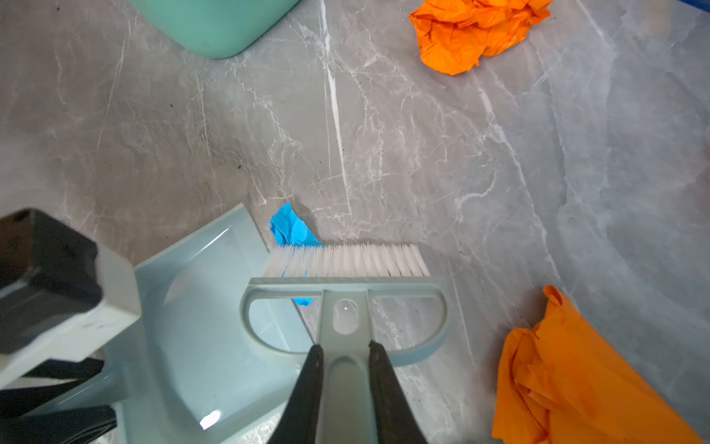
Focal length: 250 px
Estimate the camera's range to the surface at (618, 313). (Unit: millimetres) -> The camera is 165 millimetres from the surface at (618, 313).
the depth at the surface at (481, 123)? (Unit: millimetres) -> It's about 206 millimetres away.
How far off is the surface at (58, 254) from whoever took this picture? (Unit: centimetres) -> I'd say 8.3 centimetres.
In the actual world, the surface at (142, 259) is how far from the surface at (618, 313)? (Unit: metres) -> roughly 0.343 metres
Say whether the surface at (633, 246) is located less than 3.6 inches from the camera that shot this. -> No
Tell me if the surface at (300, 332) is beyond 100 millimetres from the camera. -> Yes
